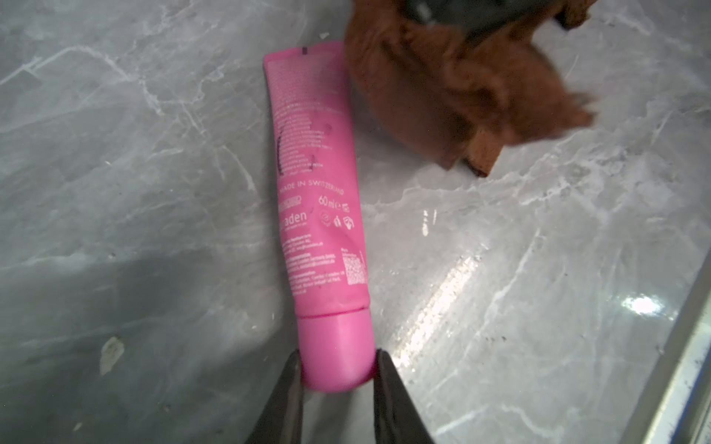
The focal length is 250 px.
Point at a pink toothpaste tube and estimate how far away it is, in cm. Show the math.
Location: (319, 192)
Edge pixels: (302, 47), (338, 392)
Span in the image = √((338 - 302)² + (392 - 47)²) = 347 px
True span ≈ 14.9 cm
Distance from the camera = focal length × true span / span in the image = 250 × 14.9 / 347 = 10.7 cm
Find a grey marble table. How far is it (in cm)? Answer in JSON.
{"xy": [115, 154], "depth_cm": 11.9}
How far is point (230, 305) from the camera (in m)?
0.110
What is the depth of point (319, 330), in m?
0.090
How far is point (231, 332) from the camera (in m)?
0.108
